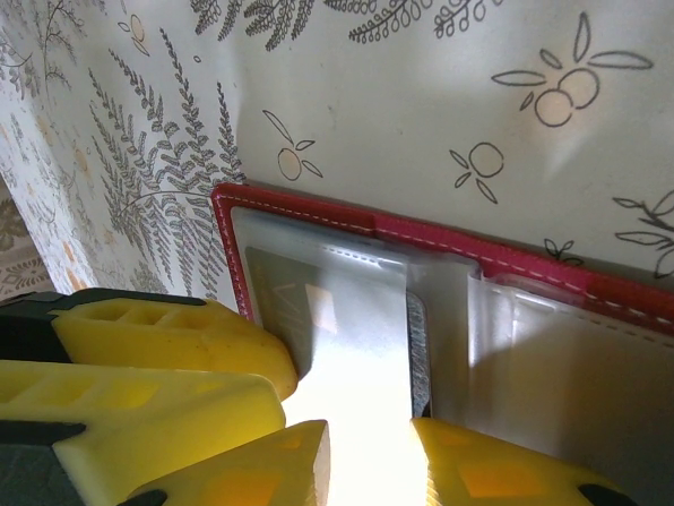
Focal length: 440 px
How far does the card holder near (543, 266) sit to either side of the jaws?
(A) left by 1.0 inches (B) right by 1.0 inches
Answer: (B)
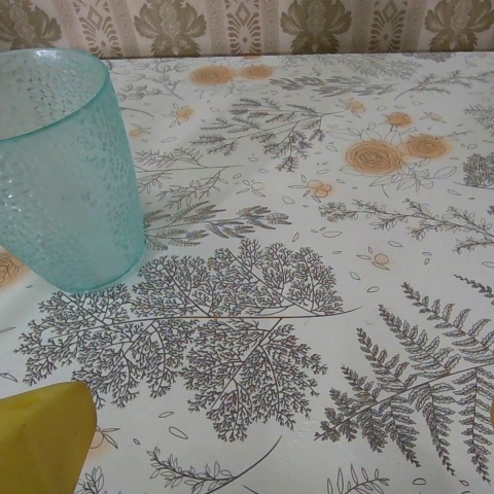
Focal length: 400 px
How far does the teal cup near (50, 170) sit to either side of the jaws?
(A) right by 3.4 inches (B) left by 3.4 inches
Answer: (B)
